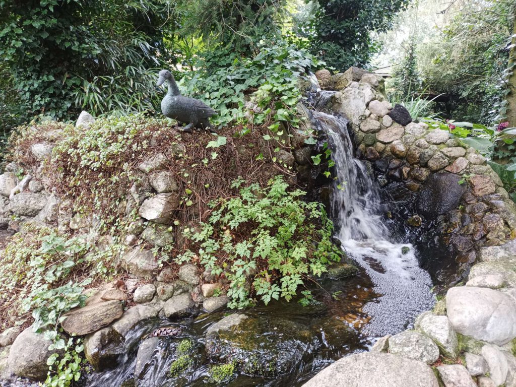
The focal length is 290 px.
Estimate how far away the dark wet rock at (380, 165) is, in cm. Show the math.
Opposite edges: (373, 165), (388, 165)
Physical size: about 24.7 cm
Size in the image = 388 - 373 = 15 px
Depth = focal length * physical size / size in the image = 290 * 24.7 / 15 = 477.5 cm
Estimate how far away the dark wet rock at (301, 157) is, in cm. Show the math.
Opposite edges: (303, 146), (303, 165)
Physical size: about 24.4 cm
Size in the image = 165 - 146 = 19 px
Depth = focal length * physical size / size in the image = 290 * 24.4 / 19 = 372.4 cm
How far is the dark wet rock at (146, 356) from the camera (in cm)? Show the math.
Opposite edges: (155, 337), (135, 377)
Physical size: about 36.0 cm
Size in the image = sqrt((155 - 135)^2 + (377 - 337)^2) = 45 px
Depth = focal length * physical size / size in the image = 290 * 36.0 / 45 = 232.0 cm
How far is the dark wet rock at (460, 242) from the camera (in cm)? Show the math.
Opposite edges: (451, 243), (473, 243)
Physical size: about 26.2 cm
Size in the image = 473 - 451 = 22 px
Depth = focal length * physical size / size in the image = 290 * 26.2 / 22 = 345.4 cm
